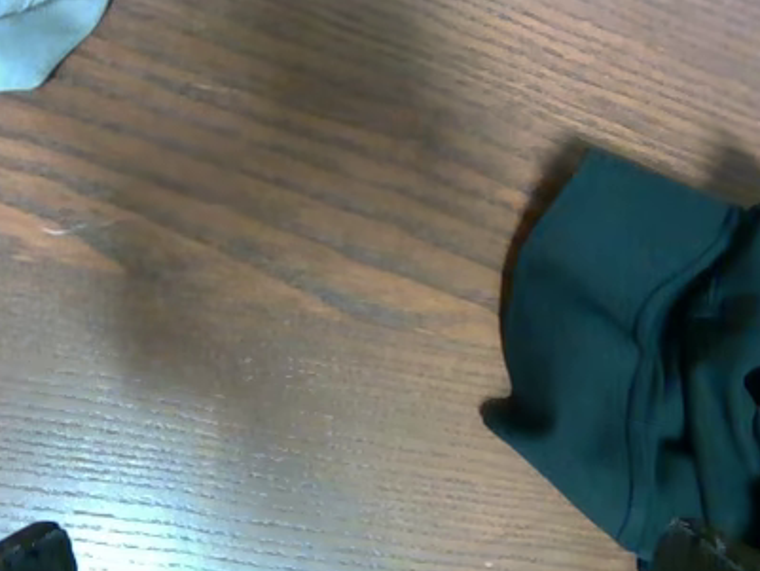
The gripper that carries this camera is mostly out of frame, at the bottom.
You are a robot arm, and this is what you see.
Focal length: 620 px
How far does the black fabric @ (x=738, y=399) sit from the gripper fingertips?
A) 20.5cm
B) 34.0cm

A

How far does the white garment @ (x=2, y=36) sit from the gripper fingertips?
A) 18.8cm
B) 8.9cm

A

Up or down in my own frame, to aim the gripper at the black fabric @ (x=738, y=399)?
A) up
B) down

B

